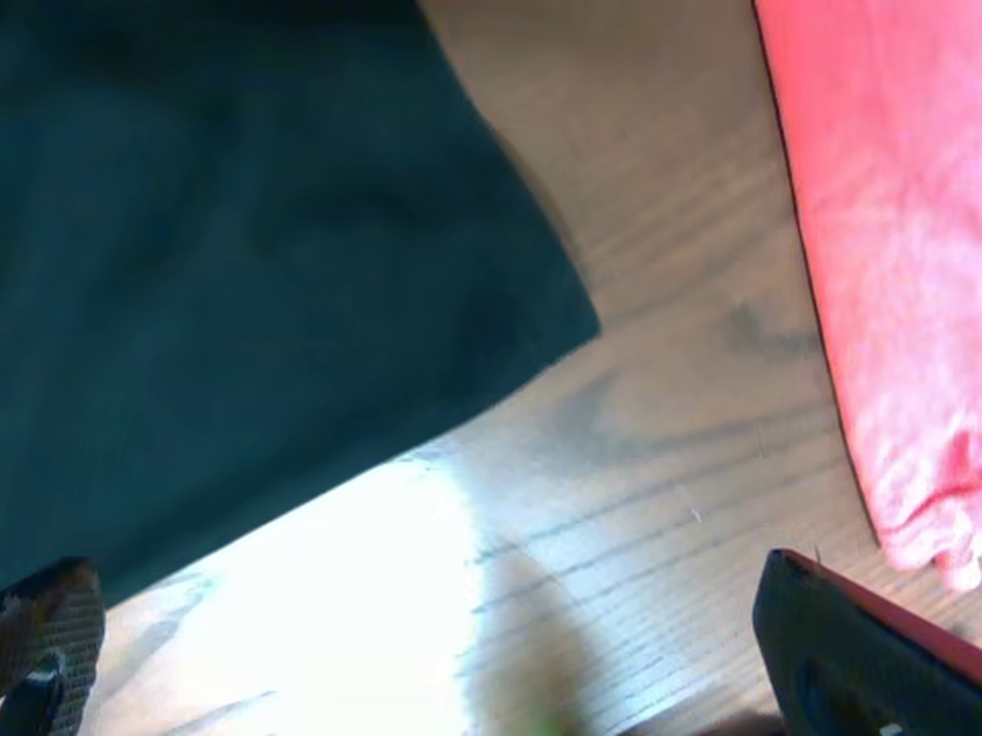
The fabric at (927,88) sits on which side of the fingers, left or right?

right

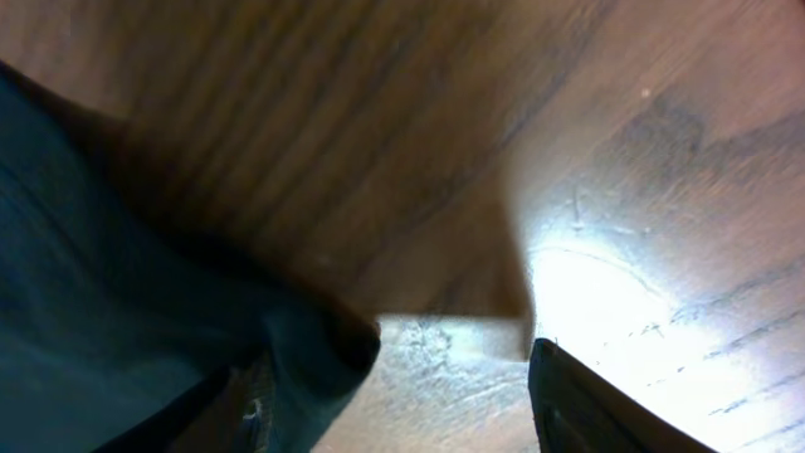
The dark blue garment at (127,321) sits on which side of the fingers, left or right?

left

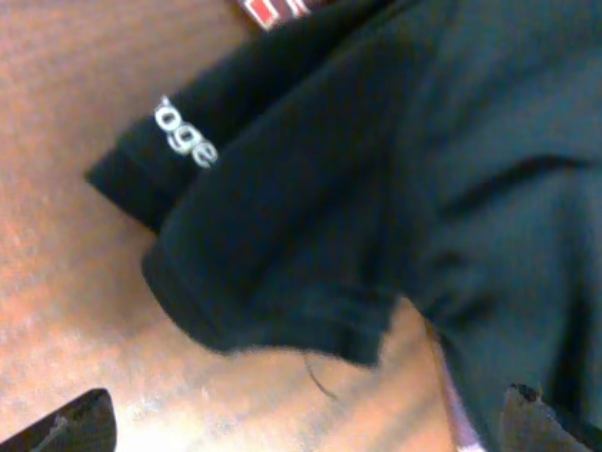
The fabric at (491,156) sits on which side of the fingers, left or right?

right

